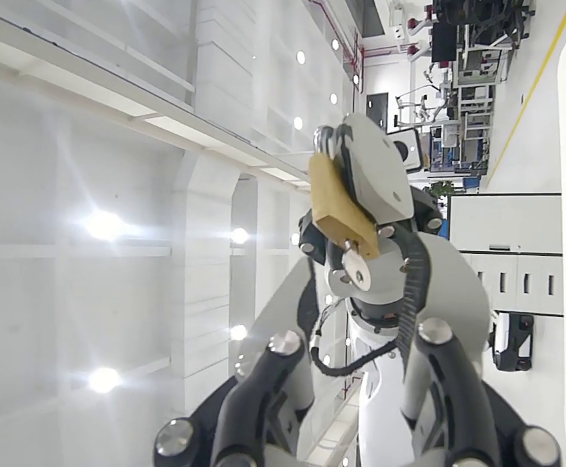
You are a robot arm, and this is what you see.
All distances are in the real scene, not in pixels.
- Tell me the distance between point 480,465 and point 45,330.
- roughly 3.87 metres
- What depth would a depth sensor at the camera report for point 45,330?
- Close to 3.15 metres.
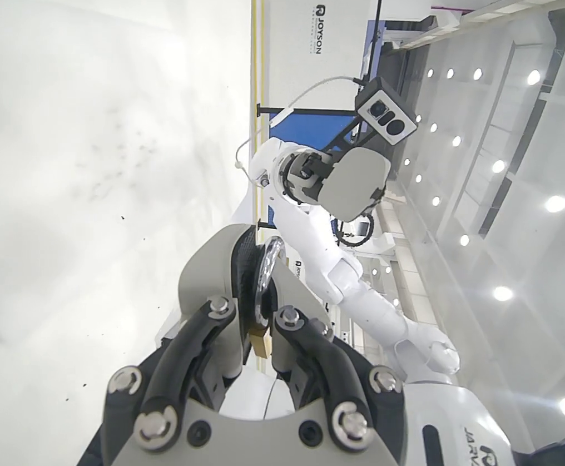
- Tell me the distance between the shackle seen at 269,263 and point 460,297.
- roughly 5.41 metres
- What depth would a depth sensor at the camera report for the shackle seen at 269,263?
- Close to 0.12 metres.
